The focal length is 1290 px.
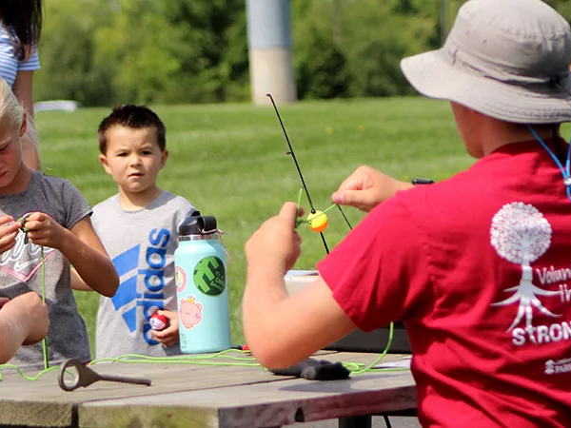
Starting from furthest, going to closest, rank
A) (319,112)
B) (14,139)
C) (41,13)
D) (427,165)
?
(319,112) → (427,165) → (41,13) → (14,139)

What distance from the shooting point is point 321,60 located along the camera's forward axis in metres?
67.7

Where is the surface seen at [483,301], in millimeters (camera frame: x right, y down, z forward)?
(392, 174, 2580)

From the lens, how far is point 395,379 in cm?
308

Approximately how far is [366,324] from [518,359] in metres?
0.31

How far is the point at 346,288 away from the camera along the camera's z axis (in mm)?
2564

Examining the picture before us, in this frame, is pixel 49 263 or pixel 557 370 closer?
pixel 557 370

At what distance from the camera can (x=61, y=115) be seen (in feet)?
78.9

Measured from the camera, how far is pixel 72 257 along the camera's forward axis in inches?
154

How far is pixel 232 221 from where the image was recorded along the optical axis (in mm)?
13247

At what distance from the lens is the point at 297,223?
308cm

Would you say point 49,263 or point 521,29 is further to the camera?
point 49,263

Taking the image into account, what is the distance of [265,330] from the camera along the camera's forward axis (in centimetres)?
268

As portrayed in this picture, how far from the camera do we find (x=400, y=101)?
29.8 m

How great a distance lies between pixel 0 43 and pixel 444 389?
2803 mm

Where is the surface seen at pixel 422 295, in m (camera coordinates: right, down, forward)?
(0.27, 0.16, 2.60)

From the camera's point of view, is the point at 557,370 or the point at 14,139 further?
the point at 14,139

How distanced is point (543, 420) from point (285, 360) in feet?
1.75

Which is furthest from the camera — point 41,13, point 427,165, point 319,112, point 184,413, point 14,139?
point 319,112

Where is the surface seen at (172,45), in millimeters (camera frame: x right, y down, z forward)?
(-6051, -9070, 69220)

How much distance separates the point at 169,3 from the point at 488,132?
65.5 m

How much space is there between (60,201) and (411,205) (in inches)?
85.8

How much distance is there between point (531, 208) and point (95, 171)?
1546cm
